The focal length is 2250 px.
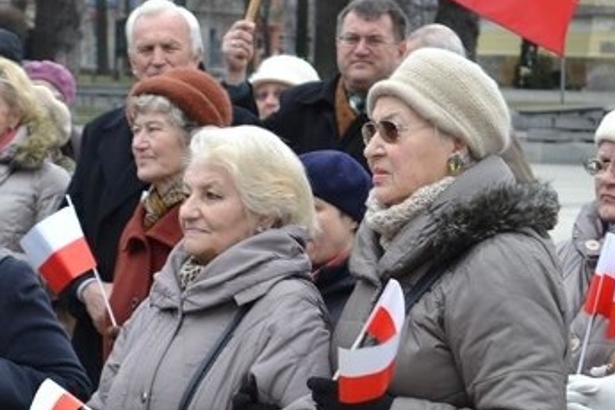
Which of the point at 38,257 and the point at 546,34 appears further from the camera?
the point at 546,34

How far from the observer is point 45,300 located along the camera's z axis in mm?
4957

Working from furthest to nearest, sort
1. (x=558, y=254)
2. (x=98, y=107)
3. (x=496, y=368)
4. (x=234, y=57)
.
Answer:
(x=98, y=107) → (x=234, y=57) → (x=558, y=254) → (x=496, y=368)

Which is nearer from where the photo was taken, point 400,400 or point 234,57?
point 400,400

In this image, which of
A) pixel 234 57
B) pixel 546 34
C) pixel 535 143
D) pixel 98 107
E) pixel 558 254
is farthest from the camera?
pixel 98 107

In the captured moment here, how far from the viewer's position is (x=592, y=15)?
61379mm

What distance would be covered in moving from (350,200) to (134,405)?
88 centimetres

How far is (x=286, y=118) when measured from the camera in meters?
7.96

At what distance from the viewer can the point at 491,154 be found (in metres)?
4.78

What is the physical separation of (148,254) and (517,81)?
56.0 meters

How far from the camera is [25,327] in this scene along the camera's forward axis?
490 centimetres

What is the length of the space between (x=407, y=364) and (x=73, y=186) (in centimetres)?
347

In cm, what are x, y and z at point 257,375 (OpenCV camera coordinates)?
(-10, 35, 467)

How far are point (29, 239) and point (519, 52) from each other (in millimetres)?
57697

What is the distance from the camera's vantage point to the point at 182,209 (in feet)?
16.1

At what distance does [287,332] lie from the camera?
186 inches

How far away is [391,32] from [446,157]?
2.91m

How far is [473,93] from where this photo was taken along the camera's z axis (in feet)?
15.5

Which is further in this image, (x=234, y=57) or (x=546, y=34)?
(x=234, y=57)

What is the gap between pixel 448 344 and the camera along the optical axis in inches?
179

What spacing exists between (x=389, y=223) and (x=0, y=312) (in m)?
0.89

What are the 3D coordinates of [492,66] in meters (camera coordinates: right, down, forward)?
(5.18, -3.86, 63.22)

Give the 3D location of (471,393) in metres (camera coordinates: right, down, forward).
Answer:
(0.33, 0.37, 4.49)
